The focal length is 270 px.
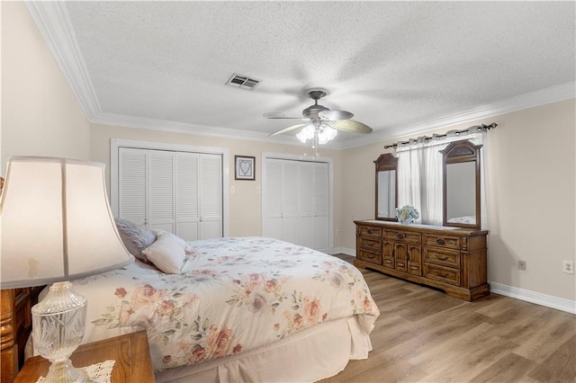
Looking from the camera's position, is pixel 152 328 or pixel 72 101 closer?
pixel 152 328

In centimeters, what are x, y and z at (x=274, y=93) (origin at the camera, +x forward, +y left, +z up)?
(301, 15, 109)

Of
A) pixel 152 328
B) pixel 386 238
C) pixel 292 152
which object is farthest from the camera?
pixel 292 152

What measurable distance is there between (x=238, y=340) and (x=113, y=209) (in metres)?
3.13

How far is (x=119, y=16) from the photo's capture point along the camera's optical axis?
5.76 ft

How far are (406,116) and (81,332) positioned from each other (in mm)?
4205

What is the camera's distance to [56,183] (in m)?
0.74

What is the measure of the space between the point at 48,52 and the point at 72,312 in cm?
190

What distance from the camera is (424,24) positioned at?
1826 mm

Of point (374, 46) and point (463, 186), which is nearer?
point (374, 46)

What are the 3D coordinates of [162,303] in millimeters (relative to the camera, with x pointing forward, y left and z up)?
(1498, 693, -618)

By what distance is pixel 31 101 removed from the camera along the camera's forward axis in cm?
156

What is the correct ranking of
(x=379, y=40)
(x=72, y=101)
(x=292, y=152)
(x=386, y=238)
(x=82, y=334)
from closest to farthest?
(x=82, y=334), (x=379, y=40), (x=72, y=101), (x=386, y=238), (x=292, y=152)

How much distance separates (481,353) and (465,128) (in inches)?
114

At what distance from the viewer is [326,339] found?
1.99m

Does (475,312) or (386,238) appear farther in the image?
(386,238)

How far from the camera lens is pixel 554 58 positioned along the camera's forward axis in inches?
91.4

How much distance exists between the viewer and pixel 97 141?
12.2 feet

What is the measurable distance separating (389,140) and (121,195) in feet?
14.5

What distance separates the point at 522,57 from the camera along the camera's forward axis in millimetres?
2279

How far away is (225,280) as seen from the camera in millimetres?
1780

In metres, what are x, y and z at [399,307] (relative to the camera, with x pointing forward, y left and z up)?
(3.09, -1.27, -1.32)

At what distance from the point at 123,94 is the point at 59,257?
291cm
